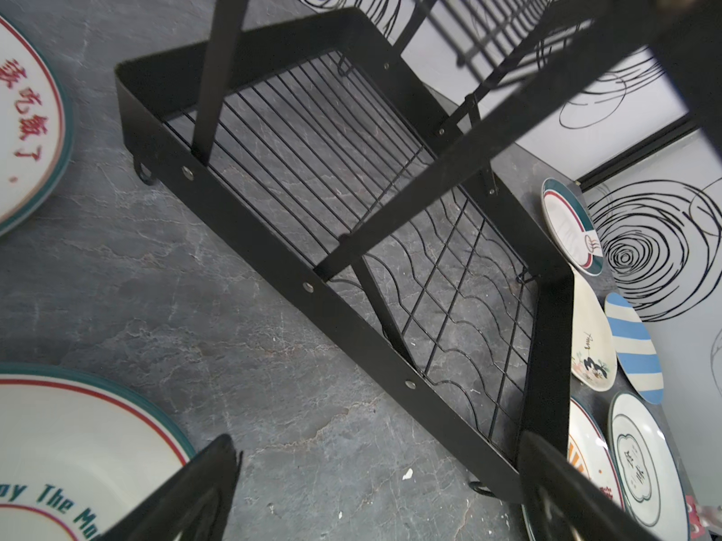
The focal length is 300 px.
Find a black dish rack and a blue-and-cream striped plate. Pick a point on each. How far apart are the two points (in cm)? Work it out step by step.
Black dish rack: pixel (287, 125), depth ≈ 29.9 cm
Blue-and-cream striped plate: pixel (633, 344), depth ≈ 59.7 cm
Offset in the image plane ≈ 65.0 cm
Depth offset = 59.7 - 29.9 = 29.8 cm
Distance = √(offset in the image plane² + depth offset²) = √(65.0² + 29.8²) = 71.5 cm
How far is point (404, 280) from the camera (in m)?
0.299
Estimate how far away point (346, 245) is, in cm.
16.1
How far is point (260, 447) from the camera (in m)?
0.202
